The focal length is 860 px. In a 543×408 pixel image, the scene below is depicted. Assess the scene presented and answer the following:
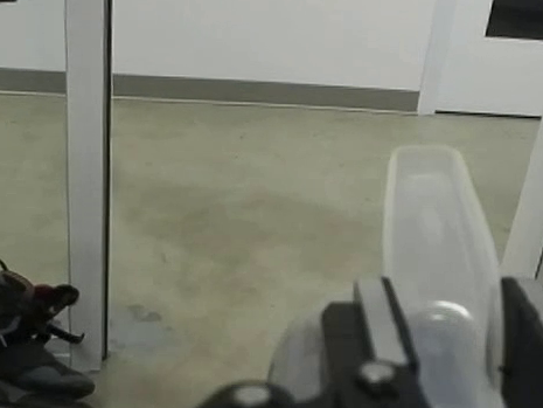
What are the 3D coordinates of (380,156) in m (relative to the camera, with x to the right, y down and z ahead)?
(0.397, -0.174, 3.134)

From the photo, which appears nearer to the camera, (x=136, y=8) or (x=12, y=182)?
(x=12, y=182)

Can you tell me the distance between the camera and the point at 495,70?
357.7 cm

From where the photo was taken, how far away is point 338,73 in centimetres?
347.1

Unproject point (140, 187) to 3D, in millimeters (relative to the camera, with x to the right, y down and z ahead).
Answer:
(-408, -50, 2687)

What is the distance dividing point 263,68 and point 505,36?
1.00 metres

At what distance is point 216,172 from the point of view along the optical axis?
285.4 cm

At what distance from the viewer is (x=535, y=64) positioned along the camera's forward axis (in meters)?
3.60

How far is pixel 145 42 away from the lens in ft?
10.80

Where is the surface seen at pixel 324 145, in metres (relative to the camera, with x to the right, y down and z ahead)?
(0.194, -0.214, 3.160)

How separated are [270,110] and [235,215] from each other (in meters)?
0.96

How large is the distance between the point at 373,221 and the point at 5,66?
1473 mm

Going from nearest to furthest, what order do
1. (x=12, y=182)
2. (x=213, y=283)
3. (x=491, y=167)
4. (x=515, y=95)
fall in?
(x=213, y=283) → (x=12, y=182) → (x=491, y=167) → (x=515, y=95)

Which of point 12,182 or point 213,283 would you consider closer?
point 213,283

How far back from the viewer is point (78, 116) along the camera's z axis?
1646mm

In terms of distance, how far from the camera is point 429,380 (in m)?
0.17

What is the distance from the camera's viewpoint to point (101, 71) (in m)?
1.62

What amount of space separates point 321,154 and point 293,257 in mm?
770

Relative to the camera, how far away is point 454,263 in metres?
0.19

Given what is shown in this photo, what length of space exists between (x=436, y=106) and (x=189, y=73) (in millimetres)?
1043

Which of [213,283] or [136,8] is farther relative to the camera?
[136,8]

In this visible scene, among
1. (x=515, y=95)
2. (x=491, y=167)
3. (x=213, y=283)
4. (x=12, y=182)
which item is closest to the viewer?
(x=213, y=283)

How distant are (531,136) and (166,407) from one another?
2.31 m
